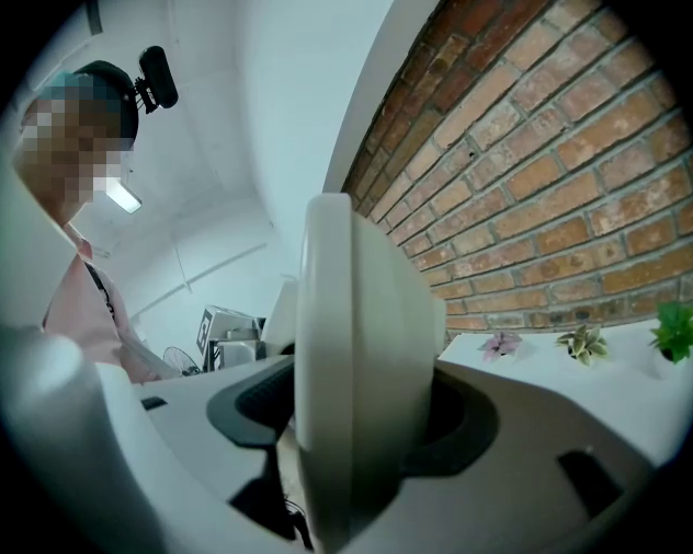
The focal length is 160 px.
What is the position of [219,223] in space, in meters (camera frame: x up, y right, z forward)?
(0.753, -1.806, 1.965)

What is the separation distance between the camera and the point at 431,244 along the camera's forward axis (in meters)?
0.447

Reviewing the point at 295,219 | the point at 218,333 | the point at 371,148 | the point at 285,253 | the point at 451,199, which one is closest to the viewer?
the point at 218,333

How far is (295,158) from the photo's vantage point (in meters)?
0.598

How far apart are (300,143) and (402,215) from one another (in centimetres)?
45.8

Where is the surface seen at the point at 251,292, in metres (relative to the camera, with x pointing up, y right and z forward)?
(-0.204, -1.198, 1.926)

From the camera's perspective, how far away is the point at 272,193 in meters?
1.290

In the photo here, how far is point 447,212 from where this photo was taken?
14.12 inches

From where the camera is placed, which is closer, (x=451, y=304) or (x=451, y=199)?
(x=451, y=199)

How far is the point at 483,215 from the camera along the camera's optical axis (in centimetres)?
28.6

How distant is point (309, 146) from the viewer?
18.32 inches

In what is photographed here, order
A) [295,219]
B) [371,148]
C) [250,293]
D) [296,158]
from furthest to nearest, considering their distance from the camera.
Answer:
1. [250,293]
2. [295,219]
3. [296,158]
4. [371,148]

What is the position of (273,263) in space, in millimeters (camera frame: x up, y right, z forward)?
(180, -962, 2078)

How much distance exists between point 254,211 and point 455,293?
2586 millimetres

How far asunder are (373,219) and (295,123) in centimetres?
47.5

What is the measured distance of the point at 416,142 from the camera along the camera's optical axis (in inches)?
12.77

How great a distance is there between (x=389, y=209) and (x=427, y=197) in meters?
0.153

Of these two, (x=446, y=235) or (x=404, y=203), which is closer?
(x=446, y=235)

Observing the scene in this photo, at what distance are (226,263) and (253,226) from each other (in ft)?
2.096

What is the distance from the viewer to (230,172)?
1.727 m

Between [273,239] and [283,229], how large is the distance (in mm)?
667

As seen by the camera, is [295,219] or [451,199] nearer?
[451,199]

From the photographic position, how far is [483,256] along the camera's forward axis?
1.070ft
